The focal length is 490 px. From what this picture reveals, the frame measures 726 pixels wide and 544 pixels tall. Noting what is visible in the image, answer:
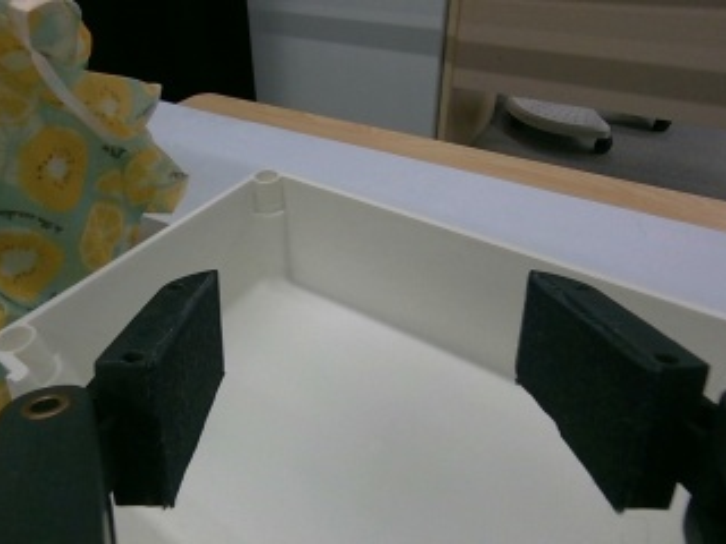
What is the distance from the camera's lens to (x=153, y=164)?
300 millimetres

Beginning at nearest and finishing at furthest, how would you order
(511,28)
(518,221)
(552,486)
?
(552,486) → (518,221) → (511,28)

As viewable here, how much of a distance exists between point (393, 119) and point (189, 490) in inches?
60.93

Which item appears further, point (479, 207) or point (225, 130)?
point (225, 130)

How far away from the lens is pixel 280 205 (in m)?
0.32

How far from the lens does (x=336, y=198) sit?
0.30m

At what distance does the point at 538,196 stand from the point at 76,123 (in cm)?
36.9

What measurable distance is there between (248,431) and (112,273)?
0.11 meters

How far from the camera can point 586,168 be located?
5.747 feet

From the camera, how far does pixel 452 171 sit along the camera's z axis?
0.49 metres

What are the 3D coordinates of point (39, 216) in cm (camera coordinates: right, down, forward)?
(-17.4, -3.0, 25.2)

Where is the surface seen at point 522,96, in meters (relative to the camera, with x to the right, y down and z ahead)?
(0.456, -0.505, 1.444)

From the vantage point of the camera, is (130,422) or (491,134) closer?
(130,422)

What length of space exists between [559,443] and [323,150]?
37.4cm

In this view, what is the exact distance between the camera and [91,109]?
0.814 feet

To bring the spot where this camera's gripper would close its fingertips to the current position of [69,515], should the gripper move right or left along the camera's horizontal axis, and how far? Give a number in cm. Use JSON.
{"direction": "left", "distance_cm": 2.9}

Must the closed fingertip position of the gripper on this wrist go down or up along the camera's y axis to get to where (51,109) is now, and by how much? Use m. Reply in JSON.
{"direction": "up", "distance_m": 0.087}

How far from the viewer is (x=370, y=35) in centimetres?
151.2

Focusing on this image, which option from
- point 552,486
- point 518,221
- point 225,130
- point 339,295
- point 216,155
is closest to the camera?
point 552,486

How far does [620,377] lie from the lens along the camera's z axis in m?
0.08

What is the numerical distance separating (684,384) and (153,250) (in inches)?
9.87

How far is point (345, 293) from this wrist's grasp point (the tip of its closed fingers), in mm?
221

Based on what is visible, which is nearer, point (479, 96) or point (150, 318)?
point (150, 318)

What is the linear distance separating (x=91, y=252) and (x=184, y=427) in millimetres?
244

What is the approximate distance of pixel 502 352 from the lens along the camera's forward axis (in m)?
0.29

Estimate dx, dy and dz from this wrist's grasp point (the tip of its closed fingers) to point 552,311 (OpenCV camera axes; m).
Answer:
(0.034, 0.001, -0.019)

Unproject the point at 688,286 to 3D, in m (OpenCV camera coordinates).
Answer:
(0.225, 0.010, 0.357)
